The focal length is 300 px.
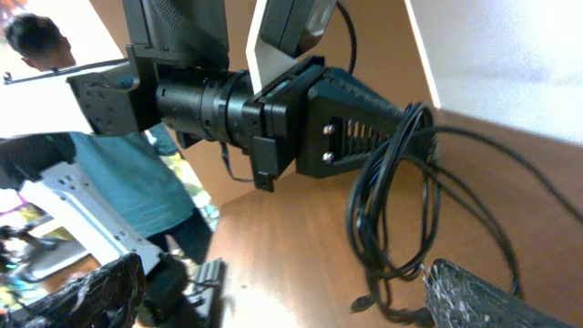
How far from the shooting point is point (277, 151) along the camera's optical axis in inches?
6.92

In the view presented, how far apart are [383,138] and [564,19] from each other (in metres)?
0.524

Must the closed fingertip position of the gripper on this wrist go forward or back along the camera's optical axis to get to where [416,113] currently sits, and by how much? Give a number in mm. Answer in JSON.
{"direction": "forward", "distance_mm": 65}

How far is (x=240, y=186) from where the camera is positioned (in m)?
1.003

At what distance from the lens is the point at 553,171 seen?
50.6 centimetres

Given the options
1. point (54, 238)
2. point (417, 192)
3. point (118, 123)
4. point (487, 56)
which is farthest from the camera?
point (54, 238)

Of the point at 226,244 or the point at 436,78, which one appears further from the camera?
the point at 436,78

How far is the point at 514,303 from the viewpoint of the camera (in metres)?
0.065

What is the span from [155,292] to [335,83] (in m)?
0.397

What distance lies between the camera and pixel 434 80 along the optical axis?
91.9 centimetres

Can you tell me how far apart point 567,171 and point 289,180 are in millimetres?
666

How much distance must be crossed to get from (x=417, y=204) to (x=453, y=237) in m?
0.119

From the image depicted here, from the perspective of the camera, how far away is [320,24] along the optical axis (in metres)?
0.174

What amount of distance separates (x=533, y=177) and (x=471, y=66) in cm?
34.1

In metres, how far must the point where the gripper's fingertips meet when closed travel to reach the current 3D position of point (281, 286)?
0.486

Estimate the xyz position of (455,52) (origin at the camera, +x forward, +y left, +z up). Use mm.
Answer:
(761, -433, 288)

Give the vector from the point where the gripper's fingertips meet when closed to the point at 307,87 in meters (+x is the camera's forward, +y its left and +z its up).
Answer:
(0.089, -0.012, 0.082)

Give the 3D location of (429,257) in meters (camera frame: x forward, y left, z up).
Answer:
(0.458, -0.219, -0.146)

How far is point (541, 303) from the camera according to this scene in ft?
1.099

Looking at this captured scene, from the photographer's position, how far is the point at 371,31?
88.2cm

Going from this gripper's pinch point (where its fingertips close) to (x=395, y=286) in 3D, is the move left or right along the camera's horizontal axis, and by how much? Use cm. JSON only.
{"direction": "right", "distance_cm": 15.9}

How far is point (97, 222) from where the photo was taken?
40.6 cm

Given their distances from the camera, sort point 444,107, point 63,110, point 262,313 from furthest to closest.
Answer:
1. point 444,107
2. point 262,313
3. point 63,110

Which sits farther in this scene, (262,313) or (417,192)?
(417,192)

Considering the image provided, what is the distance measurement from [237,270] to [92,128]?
0.470 meters

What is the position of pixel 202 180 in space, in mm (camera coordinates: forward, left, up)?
(986, 287, -57)

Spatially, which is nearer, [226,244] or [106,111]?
[106,111]
